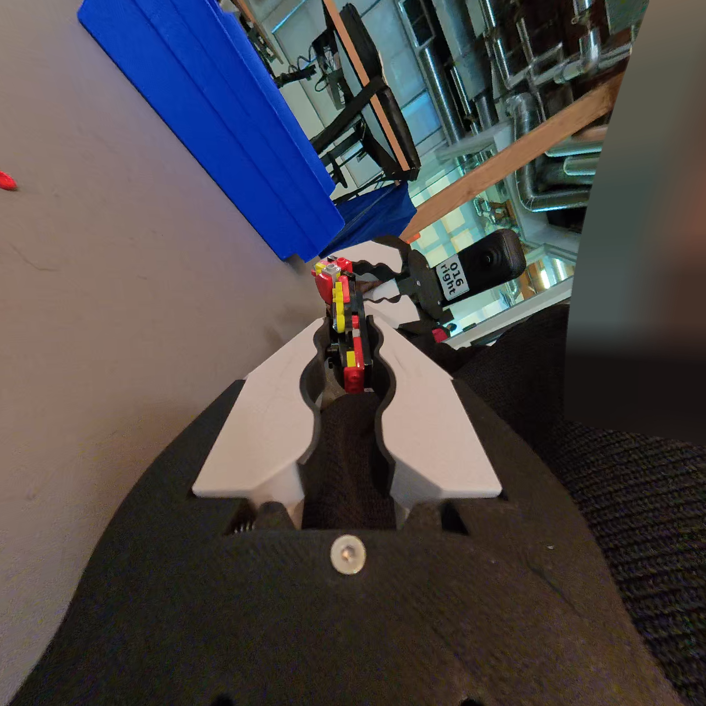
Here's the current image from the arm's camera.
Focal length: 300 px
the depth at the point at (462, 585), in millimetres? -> Somewhere near 47 mm.
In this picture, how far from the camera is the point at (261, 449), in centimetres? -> The camera is 7.3 cm from the point at (261, 449).
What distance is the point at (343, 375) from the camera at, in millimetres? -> It's 122 mm away.
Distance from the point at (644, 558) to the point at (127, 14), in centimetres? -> Close to 51.8 cm.
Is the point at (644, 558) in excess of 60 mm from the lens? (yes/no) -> yes
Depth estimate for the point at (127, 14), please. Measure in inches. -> It's about 9.9 in away.
